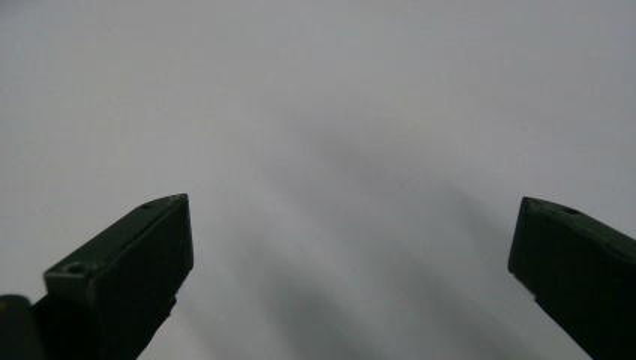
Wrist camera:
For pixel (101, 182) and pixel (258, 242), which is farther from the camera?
pixel (101, 182)

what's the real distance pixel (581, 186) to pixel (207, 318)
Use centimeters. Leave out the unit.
16

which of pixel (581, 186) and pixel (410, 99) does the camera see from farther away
pixel (410, 99)

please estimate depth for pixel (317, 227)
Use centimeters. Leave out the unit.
14

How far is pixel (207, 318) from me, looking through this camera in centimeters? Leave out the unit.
12

